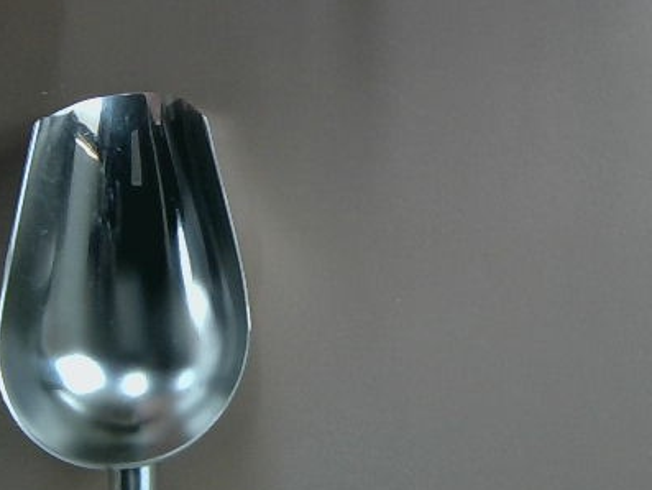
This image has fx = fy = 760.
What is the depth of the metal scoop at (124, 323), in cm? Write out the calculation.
Actual span ≈ 14.8 cm
Edge pixels: (101, 469), (160, 99)
Span in the image = √((160 − 101)² + (469 − 99)²) = 375 px
Distance from the camera = focal length × actual span / span in the image = 760 × 14.8 / 375 = 30.0 cm
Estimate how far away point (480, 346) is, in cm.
34.1
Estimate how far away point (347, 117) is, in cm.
33.5
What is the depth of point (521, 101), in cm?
34.0
